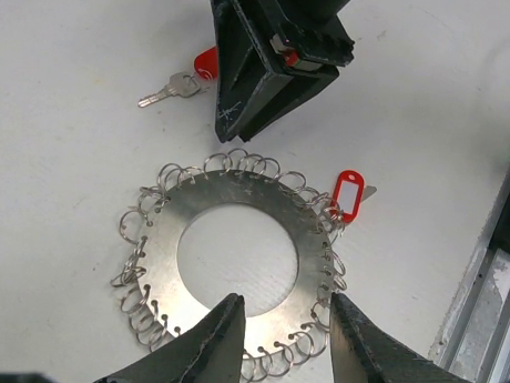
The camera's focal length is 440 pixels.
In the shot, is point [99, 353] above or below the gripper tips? Below
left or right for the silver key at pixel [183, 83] Left
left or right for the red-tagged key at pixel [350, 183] Right
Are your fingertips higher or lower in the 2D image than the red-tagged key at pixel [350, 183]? Lower
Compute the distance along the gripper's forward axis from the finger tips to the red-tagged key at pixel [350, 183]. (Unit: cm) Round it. 19 cm
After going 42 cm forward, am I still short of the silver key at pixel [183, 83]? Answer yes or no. No
